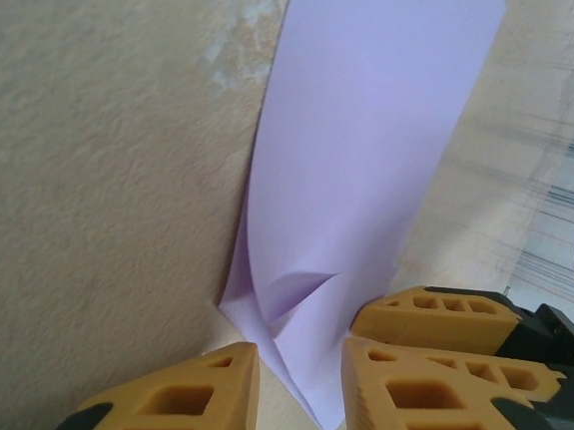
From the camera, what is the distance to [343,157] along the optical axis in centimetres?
10.9

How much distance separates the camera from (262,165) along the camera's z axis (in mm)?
86

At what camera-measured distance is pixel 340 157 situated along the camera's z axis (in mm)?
108

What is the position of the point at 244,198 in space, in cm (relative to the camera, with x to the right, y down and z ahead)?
(-0.9, -0.4, 8.6)

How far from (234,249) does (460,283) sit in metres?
0.272

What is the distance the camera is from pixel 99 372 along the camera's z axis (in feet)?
0.245

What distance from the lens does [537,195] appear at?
473 millimetres

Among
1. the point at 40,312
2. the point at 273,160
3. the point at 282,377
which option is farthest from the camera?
the point at 282,377

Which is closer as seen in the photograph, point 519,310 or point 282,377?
point 282,377

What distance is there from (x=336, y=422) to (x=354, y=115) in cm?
15.9

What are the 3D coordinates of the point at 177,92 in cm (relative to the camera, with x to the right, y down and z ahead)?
(-1.8, -2.0, 6.4)

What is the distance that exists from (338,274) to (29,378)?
0.093 m

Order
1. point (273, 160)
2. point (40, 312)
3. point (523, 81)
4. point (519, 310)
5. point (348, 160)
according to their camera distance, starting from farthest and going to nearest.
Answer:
point (523, 81), point (519, 310), point (348, 160), point (273, 160), point (40, 312)

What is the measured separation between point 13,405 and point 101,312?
19mm

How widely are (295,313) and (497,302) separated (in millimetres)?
99

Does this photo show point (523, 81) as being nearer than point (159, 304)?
No

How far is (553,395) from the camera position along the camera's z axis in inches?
4.50

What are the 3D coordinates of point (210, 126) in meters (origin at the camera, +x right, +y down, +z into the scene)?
(-0.014, -0.016, 0.072)

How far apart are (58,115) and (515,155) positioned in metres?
0.304

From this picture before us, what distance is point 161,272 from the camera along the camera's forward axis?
0.076 m

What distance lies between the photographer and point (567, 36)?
0.261 meters

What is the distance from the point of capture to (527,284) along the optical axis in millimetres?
637

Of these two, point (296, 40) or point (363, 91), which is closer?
point (296, 40)
